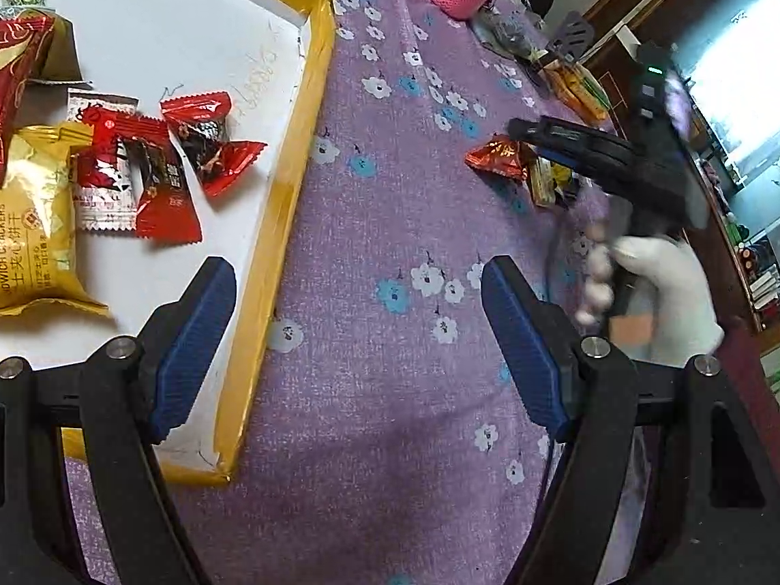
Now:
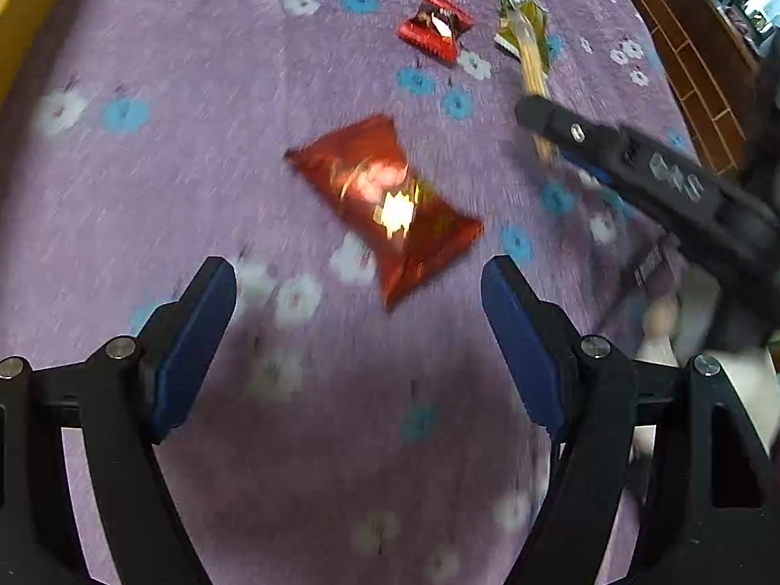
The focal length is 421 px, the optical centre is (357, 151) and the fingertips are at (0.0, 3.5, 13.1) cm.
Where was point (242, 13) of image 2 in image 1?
[413, 119]
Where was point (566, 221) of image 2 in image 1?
[571, 288]
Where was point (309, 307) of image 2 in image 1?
[458, 297]
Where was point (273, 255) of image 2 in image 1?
[442, 267]
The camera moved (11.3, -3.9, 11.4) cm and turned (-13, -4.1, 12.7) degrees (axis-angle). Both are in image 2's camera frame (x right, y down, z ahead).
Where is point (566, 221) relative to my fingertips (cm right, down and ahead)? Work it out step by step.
Same point in image 1: (571, 288)
Lens distortion: too large to triangulate
Depth by eye ≈ 21.8 cm
Right of the camera ≈ 12.0 cm
Down from the camera ≈ 4.0 cm
Offset = (right, down, depth) - fingertips = (12.0, 4.0, 21.8) - (0.0, 3.5, 13.1) = (12.0, 0.5, 8.7) cm
Between the fingers? no
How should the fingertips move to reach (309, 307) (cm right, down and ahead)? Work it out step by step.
Same point in image 1: (458, 297)
Lens distortion: too large to triangulate
Depth by eye ≈ 14.6 cm
Right of the camera ≈ -1.8 cm
Down from the camera ≈ 5.7 cm
Offset = (right, down, depth) - fingertips = (-1.8, 5.7, 14.6) - (0.0, 3.5, 13.1) = (-1.8, 2.2, 1.5) cm
Between the fingers? no
